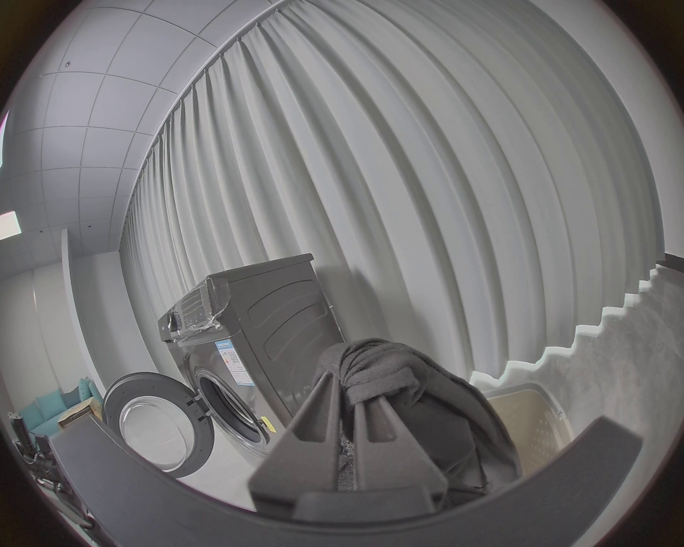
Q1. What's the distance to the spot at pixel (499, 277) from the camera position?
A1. 584 millimeters.

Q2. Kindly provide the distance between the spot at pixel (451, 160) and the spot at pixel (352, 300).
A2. 706 millimeters.

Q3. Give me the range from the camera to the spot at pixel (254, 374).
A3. 323 millimeters.

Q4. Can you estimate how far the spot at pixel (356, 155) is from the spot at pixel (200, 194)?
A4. 1125 millimeters.

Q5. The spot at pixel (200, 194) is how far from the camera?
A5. 1059 millimeters.

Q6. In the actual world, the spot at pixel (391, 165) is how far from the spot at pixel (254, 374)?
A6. 763 millimeters.

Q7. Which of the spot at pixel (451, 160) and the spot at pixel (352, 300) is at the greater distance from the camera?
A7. The spot at pixel (352, 300).

